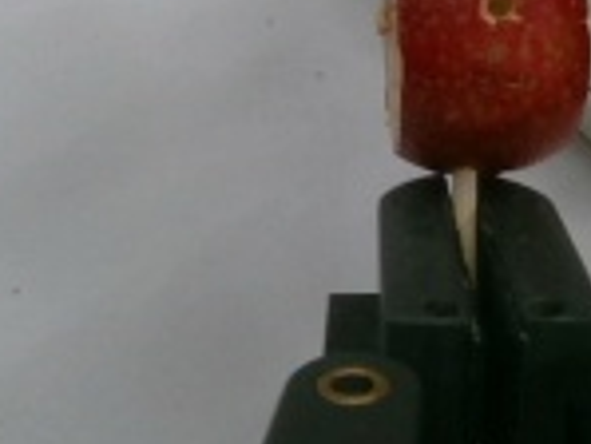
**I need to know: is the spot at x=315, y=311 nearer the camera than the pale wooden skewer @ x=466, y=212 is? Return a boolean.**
False

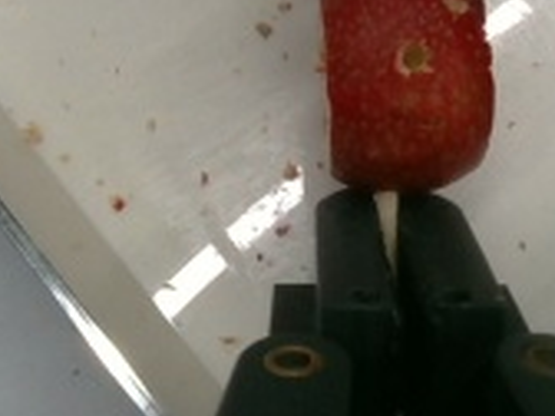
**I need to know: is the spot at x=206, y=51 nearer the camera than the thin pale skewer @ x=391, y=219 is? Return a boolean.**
False

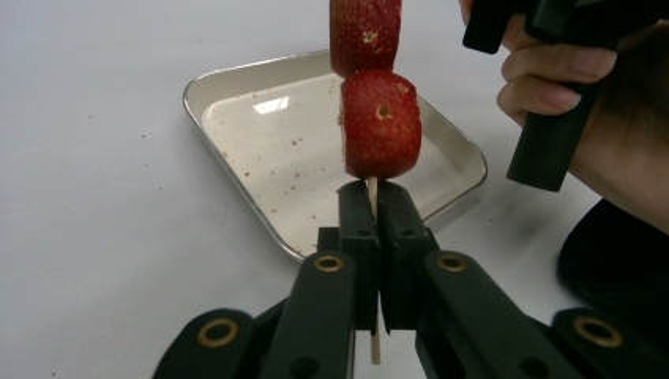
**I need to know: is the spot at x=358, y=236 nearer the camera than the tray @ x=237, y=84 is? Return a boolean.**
True

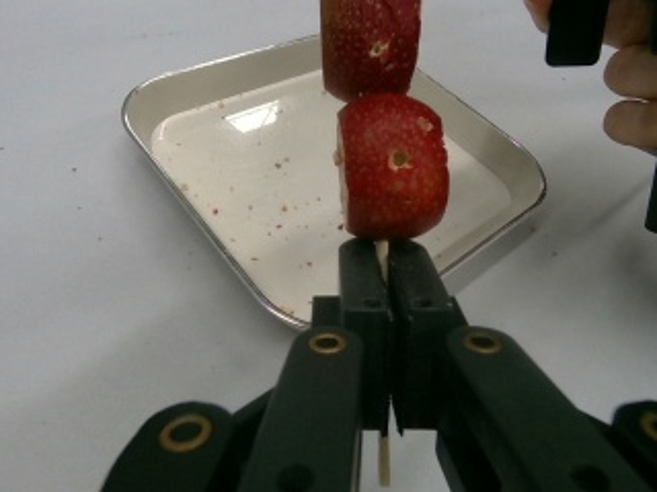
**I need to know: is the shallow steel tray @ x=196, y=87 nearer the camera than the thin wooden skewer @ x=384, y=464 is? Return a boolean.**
False

